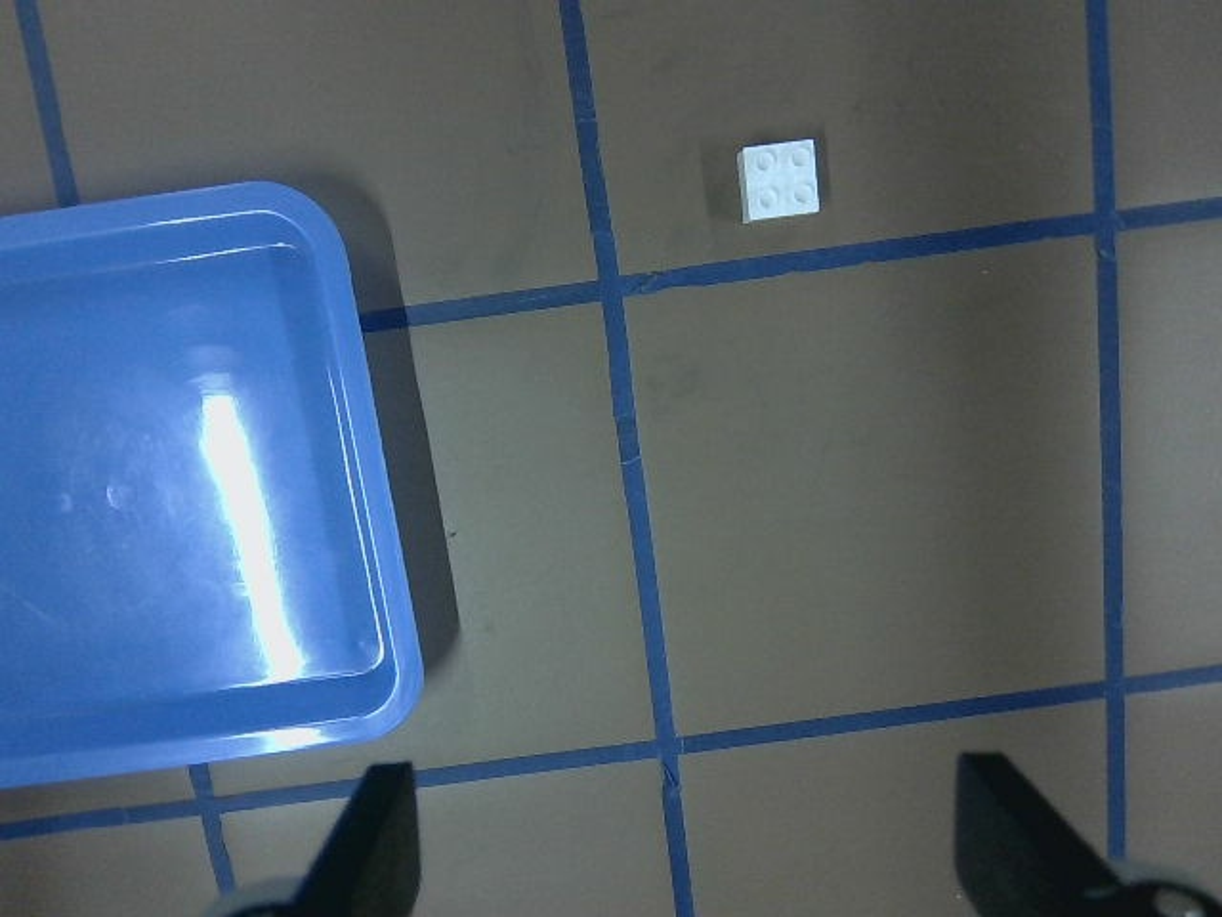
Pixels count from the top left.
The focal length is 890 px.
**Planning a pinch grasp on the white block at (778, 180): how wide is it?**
Somewhere near 3.3 centimetres.

